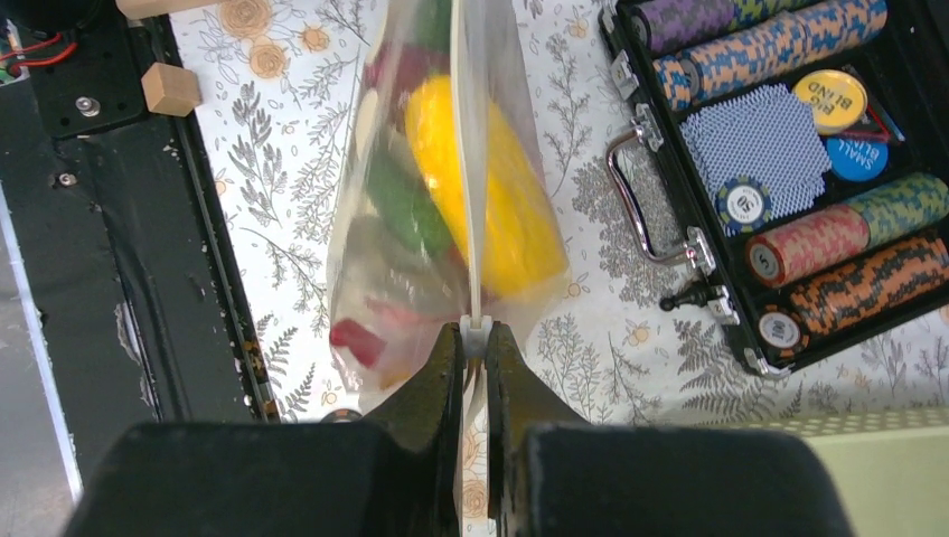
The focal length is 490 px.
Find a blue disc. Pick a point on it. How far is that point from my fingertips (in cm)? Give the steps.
Where the fingertips would meet: at (476, 333), depth ~ 14.9 cm
Blue disc: at (858, 157), depth ~ 37.4 cm
Ahead = object depth - fingertip depth = 37.4 - 14.9 = 22.5 cm
Right of the fingertips ~ 29.7 cm
Down from the fingertips ~ -11.0 cm
Straight-line distance = sqrt(ahead**2 + right**2 + down**2) = sqrt(22.5**2 + 29.7**2 + (-11.0)**2) = 38.9 cm
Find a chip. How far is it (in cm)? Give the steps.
Pixel: (742, 200)
Edge pixels: (732, 179), (757, 229)
Apparent size = sqrt((757 - 732)**2 + (229 - 179)**2) = 56 px
Real size ~ 4.0 cm
Distance from the camera = focal length * real size / apparent size = 490 * 4.0 / 56 = 35.0 cm
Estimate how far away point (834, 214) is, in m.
0.338
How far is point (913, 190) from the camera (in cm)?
33.9
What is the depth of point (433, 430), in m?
0.071
